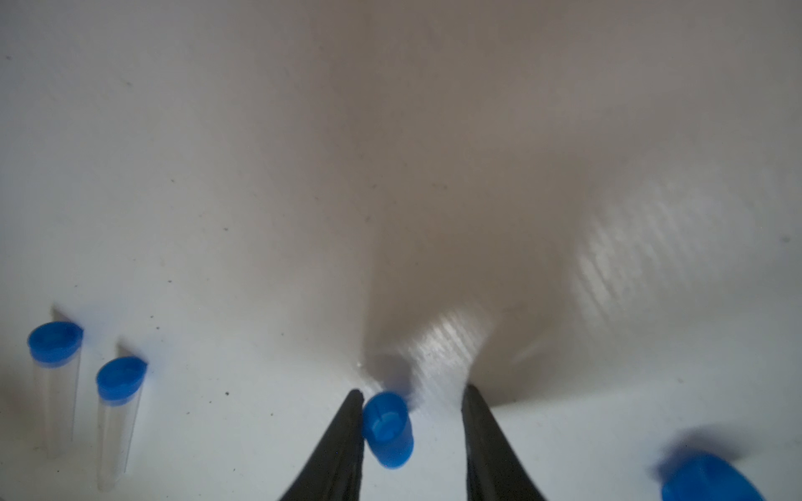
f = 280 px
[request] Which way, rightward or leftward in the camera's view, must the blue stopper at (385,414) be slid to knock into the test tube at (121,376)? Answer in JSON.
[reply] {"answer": "leftward"}
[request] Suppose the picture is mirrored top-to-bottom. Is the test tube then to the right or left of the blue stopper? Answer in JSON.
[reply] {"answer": "left"}
